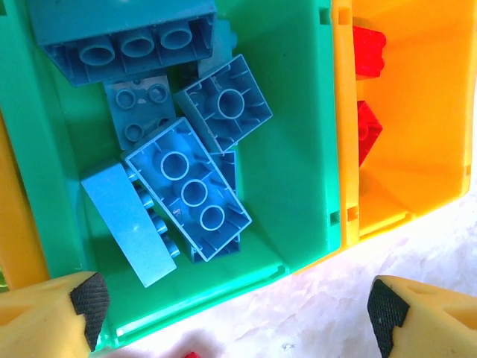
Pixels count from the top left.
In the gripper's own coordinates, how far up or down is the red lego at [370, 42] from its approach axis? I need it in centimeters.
Shift 7.0 centimeters up.
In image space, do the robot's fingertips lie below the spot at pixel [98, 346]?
No.
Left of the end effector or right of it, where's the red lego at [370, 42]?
Going by the photo, right.
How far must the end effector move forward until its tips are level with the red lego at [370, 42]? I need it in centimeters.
Approximately 16.0 centimeters.
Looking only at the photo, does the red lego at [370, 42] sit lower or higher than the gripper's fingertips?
In the photo, the red lego at [370, 42] appears higher than the gripper's fingertips.
